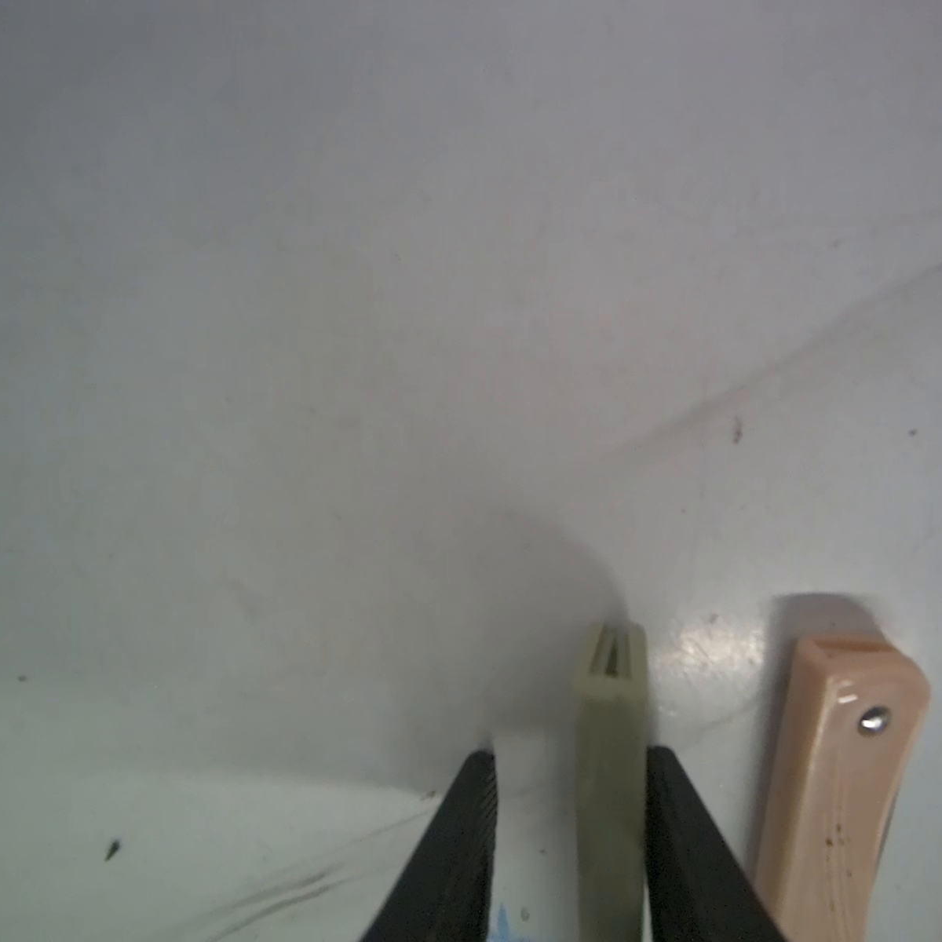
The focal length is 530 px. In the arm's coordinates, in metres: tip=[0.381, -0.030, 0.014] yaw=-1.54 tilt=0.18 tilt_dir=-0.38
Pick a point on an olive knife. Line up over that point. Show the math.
Olive knife: at (611, 783)
Spot straight below the gripper: (550, 773)
Error right in the image ≈ 0.007 m
Error up in the image ≈ 0.016 m
Image right, in the arm's axes = (cos(yaw), sin(yaw)) = (cos(-1.54), sin(-1.54)) = (0.031, -1.000)
Image up, in the arm's axes = (-sin(yaw), cos(yaw)) = (1.000, 0.031)
Move = error right × image right + error up × image up = 0.007 × (0.031, -1.000) + 0.016 × (1.000, 0.031) = (0.016, -0.007) m
Goal = tip + move = (0.381, -0.030) + (0.016, -0.007) = (0.397, -0.037) m
Distance to move = √(0.016² + (-0.007)²) = 0.017 m
Lined up already (within 0.02 m)? 0.017 < 0.02, so yes
